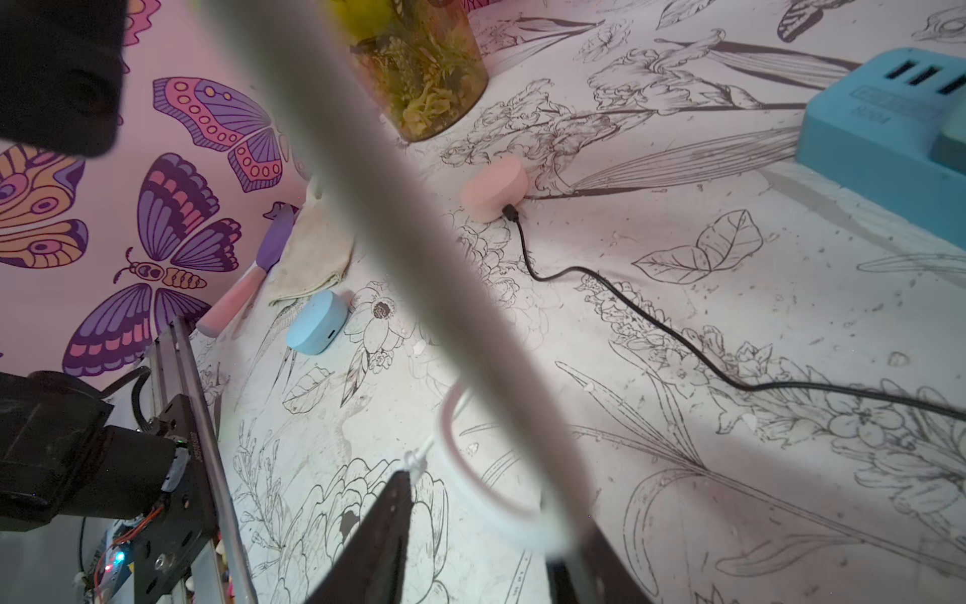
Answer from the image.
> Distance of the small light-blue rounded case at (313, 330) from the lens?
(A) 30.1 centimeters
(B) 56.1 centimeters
A
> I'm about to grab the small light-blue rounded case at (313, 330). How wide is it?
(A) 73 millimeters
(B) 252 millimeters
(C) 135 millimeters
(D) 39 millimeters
D
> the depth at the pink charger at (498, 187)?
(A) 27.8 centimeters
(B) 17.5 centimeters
A
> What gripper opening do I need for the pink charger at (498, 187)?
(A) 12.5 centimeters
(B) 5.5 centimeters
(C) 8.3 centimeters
B
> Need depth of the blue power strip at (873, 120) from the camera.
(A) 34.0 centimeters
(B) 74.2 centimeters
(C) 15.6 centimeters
C
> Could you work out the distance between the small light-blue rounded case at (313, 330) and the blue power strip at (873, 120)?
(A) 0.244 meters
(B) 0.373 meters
B
